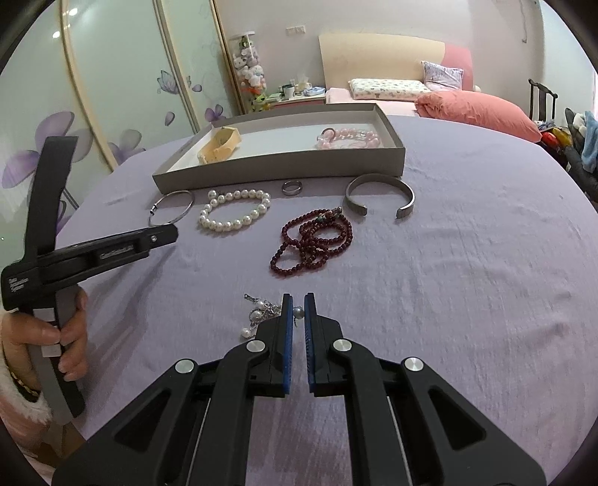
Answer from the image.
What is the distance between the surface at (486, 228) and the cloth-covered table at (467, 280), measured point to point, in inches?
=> About 2.7 in
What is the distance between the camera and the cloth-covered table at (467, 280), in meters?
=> About 0.134 m
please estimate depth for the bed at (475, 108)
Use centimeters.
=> About 73.1 cm
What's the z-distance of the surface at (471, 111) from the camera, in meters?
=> About 0.739 m
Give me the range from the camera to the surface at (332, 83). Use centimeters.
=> About 171.3 cm
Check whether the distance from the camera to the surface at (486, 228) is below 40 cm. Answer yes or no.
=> Yes
